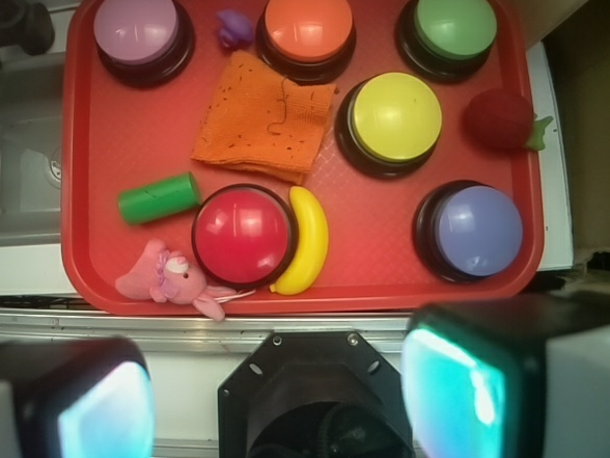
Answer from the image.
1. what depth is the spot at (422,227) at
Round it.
11 in
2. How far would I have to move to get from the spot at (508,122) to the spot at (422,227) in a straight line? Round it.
4 in
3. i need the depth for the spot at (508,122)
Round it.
11 in
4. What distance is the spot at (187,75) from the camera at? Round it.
11 in
